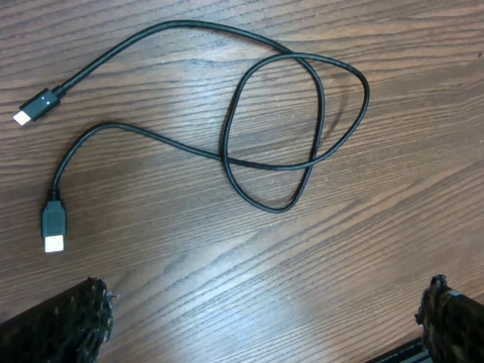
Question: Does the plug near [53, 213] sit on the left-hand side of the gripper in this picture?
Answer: Yes.

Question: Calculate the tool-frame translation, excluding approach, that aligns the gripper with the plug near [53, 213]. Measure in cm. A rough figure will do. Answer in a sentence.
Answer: Aligning the claw with the plug near [53, 213] in the gripper's own frame takes 16cm left and 5cm down.

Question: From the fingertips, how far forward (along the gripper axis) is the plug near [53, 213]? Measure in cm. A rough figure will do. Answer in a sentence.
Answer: Only counting the approach direction, the plug near [53, 213] is forward of the fingertip plane by 14cm.

